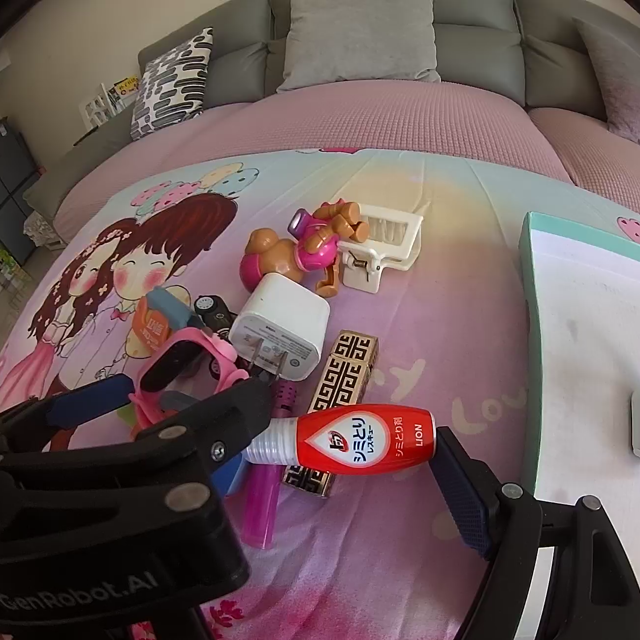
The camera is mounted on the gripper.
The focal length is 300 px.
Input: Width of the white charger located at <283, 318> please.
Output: The estimated width of the white charger located at <283, 318> is 4.0 cm.
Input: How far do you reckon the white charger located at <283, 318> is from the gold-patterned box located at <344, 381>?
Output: Measured in 3D, the distance from the white charger located at <283, 318> to the gold-patterned box located at <344, 381> is 3.9 cm.
